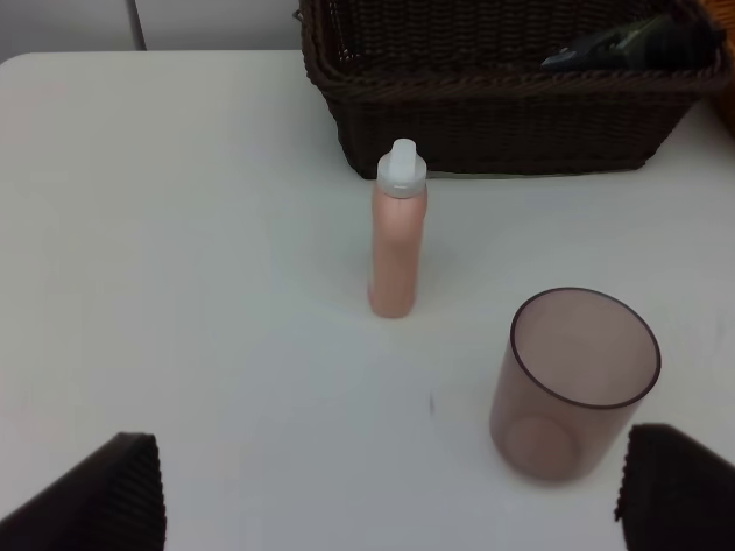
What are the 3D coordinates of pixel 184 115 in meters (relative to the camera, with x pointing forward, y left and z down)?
(0.599, 0.154, -0.134)

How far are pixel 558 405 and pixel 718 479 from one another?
0.788ft

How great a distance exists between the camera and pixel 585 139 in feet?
1.73

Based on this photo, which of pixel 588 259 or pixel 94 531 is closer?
pixel 94 531

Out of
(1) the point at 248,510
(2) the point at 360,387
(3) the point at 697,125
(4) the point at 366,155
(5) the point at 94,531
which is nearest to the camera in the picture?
(5) the point at 94,531

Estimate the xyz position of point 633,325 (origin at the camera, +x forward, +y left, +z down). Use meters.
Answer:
(0.354, -0.133, 0.025)

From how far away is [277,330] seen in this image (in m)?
0.46

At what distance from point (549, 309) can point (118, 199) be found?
333 millimetres

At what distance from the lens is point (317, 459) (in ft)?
1.33

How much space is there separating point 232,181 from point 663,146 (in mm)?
356

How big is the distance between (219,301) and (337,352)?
0.09 meters

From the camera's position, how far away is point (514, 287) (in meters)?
0.49

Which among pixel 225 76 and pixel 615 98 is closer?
pixel 615 98

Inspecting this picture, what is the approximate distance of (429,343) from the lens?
0.46 m

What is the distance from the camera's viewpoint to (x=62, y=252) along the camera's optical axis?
497mm

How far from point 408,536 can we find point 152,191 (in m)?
0.32

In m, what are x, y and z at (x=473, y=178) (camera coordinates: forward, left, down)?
(0.560, -0.084, -0.077)

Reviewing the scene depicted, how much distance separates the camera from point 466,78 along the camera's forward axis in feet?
1.55

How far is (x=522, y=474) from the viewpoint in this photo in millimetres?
403

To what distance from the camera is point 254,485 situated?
1.294 feet

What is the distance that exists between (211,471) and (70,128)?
33.1 cm

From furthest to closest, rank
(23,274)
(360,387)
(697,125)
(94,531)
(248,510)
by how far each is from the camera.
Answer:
1. (697,125)
2. (23,274)
3. (360,387)
4. (248,510)
5. (94,531)

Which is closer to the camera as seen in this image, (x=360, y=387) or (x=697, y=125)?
(x=360, y=387)
